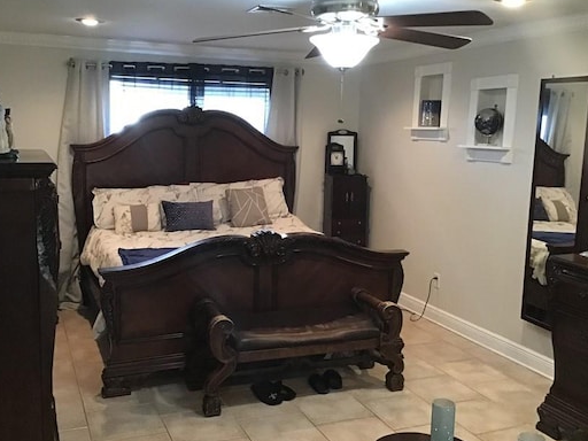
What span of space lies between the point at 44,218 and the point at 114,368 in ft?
4.80

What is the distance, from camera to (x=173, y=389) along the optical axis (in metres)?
3.80

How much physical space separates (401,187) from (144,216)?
2274mm

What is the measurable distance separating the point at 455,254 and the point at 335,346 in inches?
70.8

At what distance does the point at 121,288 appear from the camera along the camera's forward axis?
3588mm

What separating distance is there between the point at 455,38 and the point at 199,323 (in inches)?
81.4

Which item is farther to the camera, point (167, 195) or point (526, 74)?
point (167, 195)

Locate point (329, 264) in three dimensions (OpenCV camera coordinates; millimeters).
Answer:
(224, 284, 4078)

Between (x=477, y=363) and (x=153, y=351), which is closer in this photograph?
(x=153, y=351)

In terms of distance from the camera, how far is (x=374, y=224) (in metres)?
6.11

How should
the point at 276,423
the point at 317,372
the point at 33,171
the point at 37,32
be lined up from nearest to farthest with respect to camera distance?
the point at 33,171 → the point at 276,423 → the point at 317,372 → the point at 37,32

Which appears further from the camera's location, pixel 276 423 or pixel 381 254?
pixel 381 254

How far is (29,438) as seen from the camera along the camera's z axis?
7.92 ft

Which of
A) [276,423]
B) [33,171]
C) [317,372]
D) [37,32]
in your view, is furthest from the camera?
[37,32]

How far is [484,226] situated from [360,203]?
5.08 ft

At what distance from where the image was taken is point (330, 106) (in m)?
6.17

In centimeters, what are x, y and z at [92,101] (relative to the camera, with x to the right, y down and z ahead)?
(-169, -100, 527)

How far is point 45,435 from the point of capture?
2444mm

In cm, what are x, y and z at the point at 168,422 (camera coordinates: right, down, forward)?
(-68, 108, 340)

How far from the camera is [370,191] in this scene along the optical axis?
242 inches

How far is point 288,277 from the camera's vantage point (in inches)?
157

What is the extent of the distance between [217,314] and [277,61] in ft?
10.3

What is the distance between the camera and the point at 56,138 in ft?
17.3
